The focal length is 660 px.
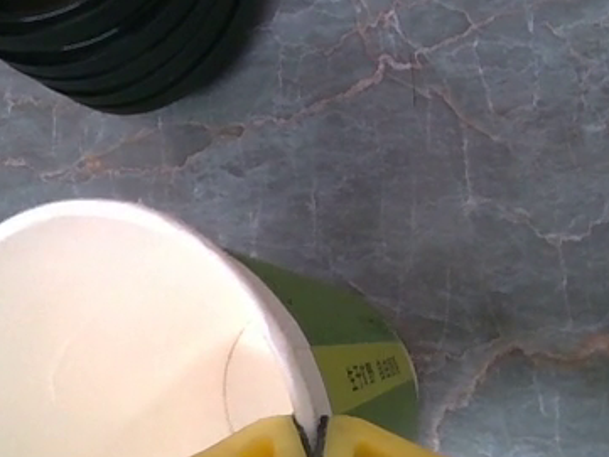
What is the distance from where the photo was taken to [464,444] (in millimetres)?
184

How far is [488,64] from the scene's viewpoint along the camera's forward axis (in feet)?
0.634

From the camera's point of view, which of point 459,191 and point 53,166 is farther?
point 53,166

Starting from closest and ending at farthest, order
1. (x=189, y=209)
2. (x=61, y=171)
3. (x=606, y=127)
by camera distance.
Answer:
1. (x=606, y=127)
2. (x=189, y=209)
3. (x=61, y=171)

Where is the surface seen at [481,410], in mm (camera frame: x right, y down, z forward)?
(49, 50, 184)

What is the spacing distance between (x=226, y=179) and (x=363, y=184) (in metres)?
0.051

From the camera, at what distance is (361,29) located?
21.4 centimetres

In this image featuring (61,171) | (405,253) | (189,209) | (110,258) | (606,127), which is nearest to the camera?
(110,258)

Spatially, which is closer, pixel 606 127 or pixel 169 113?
pixel 606 127

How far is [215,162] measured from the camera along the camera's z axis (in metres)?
0.234

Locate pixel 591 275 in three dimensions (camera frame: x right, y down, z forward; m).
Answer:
(0.077, 0.013, 0.175)

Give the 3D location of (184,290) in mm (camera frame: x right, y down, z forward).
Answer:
(-27, 14, 151)

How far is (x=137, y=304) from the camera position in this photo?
5.83 inches

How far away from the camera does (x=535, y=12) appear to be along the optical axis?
0.619 feet

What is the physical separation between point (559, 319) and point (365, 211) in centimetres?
6.5

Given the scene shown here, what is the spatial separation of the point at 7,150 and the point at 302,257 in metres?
0.150

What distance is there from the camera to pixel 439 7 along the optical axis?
202 millimetres

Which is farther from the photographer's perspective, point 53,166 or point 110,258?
point 53,166

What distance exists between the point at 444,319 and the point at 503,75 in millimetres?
74

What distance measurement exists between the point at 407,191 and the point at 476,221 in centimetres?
2.3

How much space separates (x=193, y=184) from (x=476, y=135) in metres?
0.101

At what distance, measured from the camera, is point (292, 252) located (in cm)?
21.6

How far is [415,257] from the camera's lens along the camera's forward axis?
0.197m
